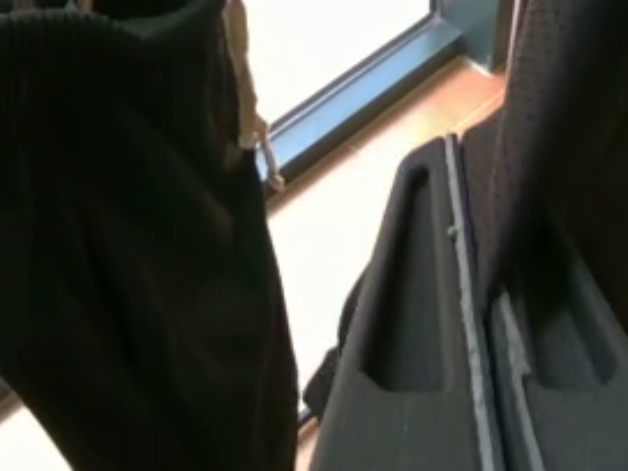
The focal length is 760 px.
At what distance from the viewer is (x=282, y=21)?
132.3 cm

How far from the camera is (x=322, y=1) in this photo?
4.436 feet

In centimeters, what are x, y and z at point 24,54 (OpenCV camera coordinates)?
(-7.3, -4.7, 19.8)

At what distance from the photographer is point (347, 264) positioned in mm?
1354

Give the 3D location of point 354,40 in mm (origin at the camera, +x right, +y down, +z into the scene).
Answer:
(82, -391, 1469)

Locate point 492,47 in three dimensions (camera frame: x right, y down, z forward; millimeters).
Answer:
(366, -387, 1477)

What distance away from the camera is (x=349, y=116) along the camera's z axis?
57.48 inches

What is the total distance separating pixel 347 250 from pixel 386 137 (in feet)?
0.882

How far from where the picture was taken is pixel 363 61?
4.999ft

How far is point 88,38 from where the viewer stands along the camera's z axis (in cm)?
21.3

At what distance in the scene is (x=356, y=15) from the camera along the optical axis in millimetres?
1430

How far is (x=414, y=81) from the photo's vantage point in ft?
5.023

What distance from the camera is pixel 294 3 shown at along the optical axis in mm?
1313
